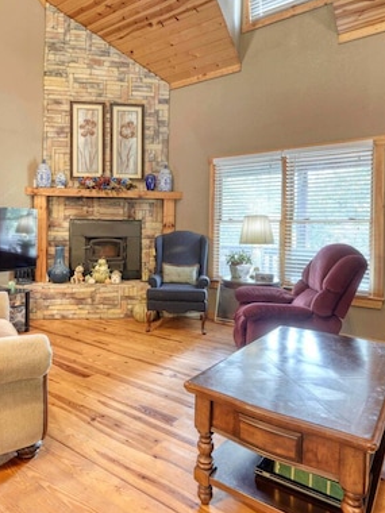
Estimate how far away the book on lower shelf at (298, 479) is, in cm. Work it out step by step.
Edge pixels: (258, 463), (342, 497)
Actual size ≈ 37.7 cm
Size in pixels = √((342 - 258)² + (497 - 463)²) = 91 px
Focal length ≈ 370 px
Depth = focal length × actual size / size in pixels = 370 × 37.7 / 91 = 153.3 cm
